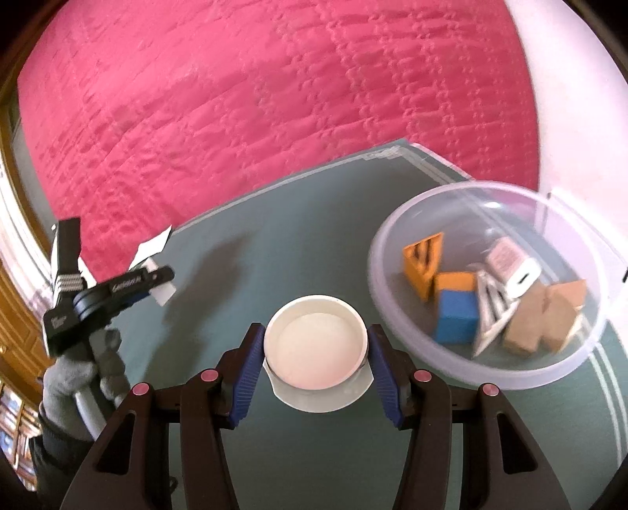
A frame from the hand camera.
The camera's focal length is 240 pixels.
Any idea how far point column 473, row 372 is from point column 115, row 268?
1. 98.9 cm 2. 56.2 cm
1.
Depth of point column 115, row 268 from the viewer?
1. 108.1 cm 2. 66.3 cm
2.
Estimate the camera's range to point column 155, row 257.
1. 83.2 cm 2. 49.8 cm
2.
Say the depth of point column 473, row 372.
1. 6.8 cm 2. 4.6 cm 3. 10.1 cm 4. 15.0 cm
3.
